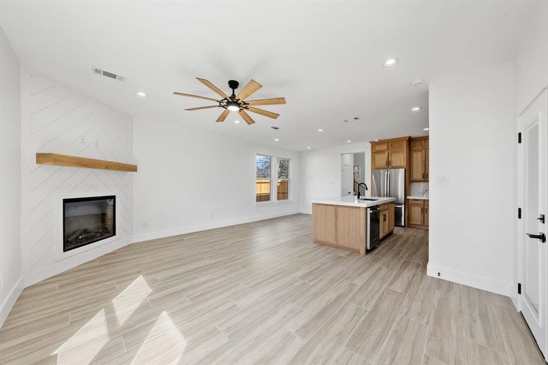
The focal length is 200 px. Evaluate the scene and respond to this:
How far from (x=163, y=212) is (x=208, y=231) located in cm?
126

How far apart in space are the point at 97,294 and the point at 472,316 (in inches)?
162

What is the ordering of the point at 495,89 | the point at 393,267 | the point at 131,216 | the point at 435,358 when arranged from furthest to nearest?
the point at 131,216 → the point at 393,267 → the point at 495,89 → the point at 435,358

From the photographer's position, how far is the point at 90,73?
274 cm

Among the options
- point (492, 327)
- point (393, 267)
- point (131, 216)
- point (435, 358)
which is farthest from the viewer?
point (131, 216)

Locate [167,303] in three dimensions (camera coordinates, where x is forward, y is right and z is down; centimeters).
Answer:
(223, -117, 134)

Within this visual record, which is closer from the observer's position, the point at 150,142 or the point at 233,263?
the point at 233,263

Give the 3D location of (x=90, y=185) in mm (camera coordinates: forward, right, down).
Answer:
(3555, -3219, 59)

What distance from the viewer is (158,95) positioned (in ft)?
11.0

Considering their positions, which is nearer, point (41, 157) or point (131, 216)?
point (41, 157)

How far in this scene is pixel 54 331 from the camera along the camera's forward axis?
182 cm

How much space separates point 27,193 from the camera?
8.72 ft

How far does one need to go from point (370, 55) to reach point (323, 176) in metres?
6.14

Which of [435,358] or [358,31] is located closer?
[435,358]

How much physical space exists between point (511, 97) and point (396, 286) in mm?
2611

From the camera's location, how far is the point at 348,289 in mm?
2510

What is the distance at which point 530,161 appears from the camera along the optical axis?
1.95 meters

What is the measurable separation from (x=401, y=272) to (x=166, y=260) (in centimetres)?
376

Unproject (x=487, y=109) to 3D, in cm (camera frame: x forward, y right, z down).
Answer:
(247, 261, -90)

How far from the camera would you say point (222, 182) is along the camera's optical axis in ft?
20.1

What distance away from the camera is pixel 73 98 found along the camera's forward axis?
324 centimetres

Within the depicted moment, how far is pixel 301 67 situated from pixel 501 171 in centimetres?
268

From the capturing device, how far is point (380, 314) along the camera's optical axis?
204 centimetres
